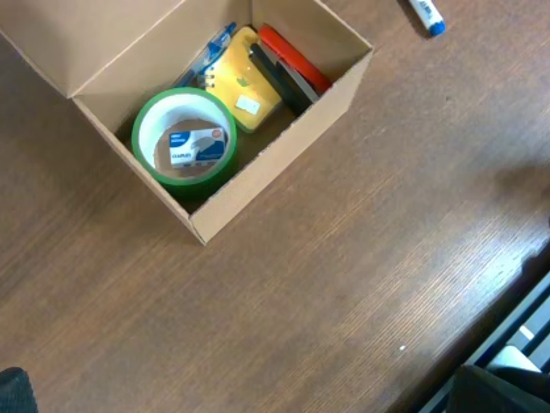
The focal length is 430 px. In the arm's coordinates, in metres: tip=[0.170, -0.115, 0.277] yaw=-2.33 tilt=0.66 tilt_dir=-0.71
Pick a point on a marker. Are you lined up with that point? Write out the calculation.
Marker: pixel (437, 21)
Going straight down, the gripper lands at: (257, 340)
Offset right in the image ≈ 0.175 m
Offset up in the image ≈ 0.307 m
Image right, in the arm's axes = (cos(yaw), sin(yaw)) = (cos(-2.33), sin(-2.33)) = (-0.688, -0.725)
Image up, in the arm's axes = (-sin(yaw), cos(yaw)) = (0.725, -0.688)
Move = offset right * image right + offset up * image up = 0.175 * (-0.688, -0.725) + 0.307 * (0.725, -0.688) = (0.102, -0.338) m
New position = tip + move = (0.170, -0.115) + (0.102, -0.338) = (0.272, -0.453) m
Length of the move = sqrt(0.102^2 + (-0.338)^2) = 0.353 m
Lined up (within 0.02 m)? 0.353 >= 0.02, so no
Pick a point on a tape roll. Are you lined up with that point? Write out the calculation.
Tape roll: pixel (183, 104)
Going straight down, the gripper lands at: (257, 340)
Offset right in the image ≈ -0.067 m
Offset up in the image ≈ 0.208 m
Image right, in the arm's axes = (cos(yaw), sin(yaw)) = (cos(-2.33), sin(-2.33)) = (-0.688, -0.725)
Image up, in the arm's axes = (-sin(yaw), cos(yaw)) = (0.725, -0.688)
Move = offset right * image right + offset up * image up = -0.067 * (-0.688, -0.725) + 0.208 * (0.725, -0.688) = (0.197, -0.095) m
New position = tip + move = (0.170, -0.115) + (0.197, -0.095) = (0.367, -0.210) m
Length of the move = sqrt(0.197^2 + (-0.095)^2) = 0.219 m
Lined up (within 0.02 m)? 0.219 >= 0.02, so no
